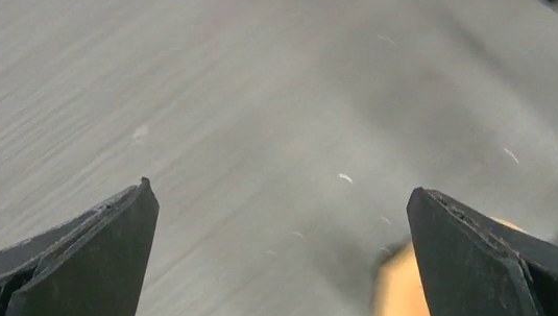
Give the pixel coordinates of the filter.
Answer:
(398,311)

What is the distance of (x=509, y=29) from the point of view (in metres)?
0.52

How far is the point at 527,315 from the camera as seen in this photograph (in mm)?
77

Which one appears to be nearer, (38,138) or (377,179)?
(377,179)

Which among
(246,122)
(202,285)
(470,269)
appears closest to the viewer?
(470,269)

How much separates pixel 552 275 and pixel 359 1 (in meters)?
0.52

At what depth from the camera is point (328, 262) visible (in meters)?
0.49

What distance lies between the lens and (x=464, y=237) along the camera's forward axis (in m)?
0.10

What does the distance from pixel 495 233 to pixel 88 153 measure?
50.8 cm

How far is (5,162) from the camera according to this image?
0.53 meters

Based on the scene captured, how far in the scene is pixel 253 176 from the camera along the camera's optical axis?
510mm

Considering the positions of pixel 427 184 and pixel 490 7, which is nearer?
pixel 427 184

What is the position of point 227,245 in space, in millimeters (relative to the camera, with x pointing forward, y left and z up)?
(498, 55, -95)

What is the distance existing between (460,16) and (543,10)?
10.1 centimetres

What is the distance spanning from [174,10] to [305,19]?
0.16m

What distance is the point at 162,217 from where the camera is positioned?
0.51 meters

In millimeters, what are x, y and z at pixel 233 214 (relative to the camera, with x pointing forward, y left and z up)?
(504, 50, -62)

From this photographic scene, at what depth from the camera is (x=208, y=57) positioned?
0.54m
